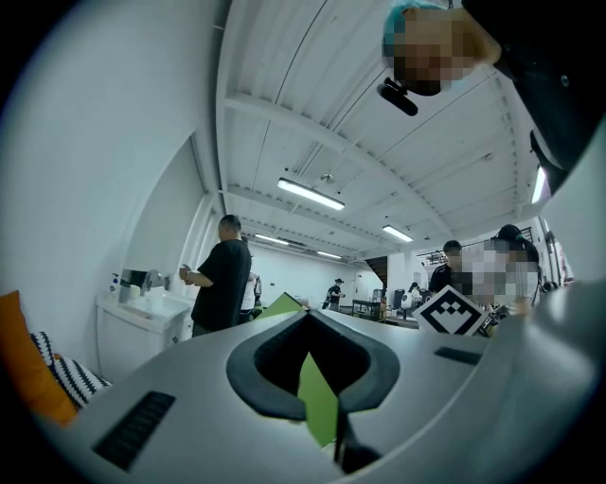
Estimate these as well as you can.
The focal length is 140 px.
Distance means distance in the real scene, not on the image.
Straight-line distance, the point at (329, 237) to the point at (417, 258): 3.33 m.
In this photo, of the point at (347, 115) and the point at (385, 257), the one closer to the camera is the point at (347, 115).
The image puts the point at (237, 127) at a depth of 1.50 m.
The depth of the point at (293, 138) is 1.65 m.
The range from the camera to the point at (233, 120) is 1.40 m.
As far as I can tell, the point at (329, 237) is 4.86 m from the camera.
